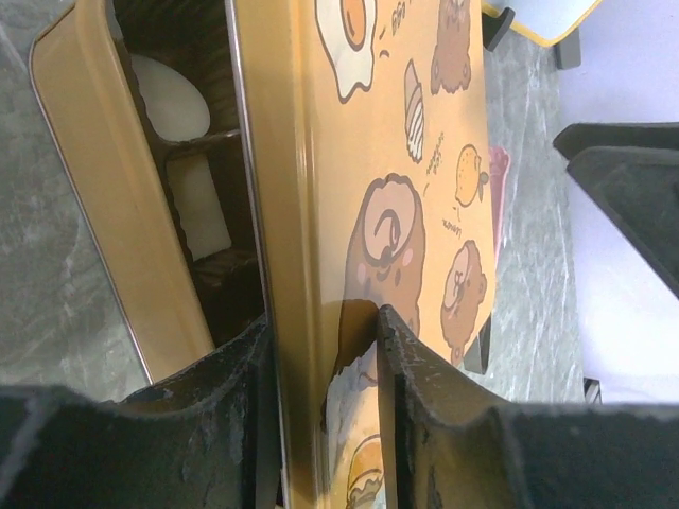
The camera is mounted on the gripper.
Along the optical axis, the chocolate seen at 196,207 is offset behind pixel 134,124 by 5.1 centimeters.
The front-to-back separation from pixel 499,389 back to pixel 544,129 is 6.9 centimeters.
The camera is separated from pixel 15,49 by 14.7 centimeters.
